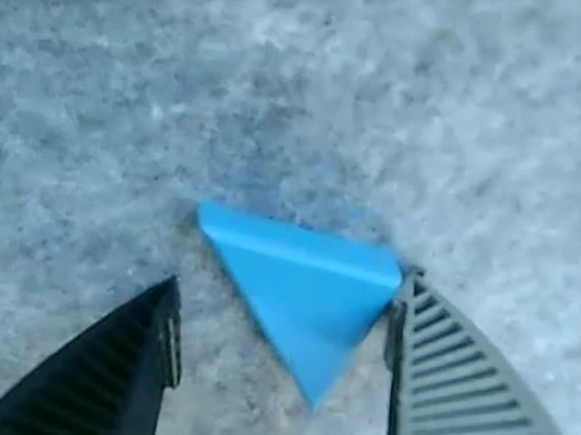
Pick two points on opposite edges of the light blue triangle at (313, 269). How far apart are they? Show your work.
Real span ≈ 2.1 cm
Endpoints: (252, 308), (357, 241)
Span in pixels = √((357 - 252)² + (308 - 241)²) = 125 px
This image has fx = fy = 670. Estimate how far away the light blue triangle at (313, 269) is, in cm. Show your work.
Depth = focal length × real span / span in pixels = 670 × 2.1 / 125 = 11.3 cm
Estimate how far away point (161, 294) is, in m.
0.113
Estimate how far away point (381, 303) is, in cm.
11.1
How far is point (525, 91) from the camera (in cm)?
9.9
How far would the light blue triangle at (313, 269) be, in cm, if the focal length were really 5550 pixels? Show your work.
Depth = focal length × real span / span in pixels = 5550 × 2.1 / 125 = 93.2 cm
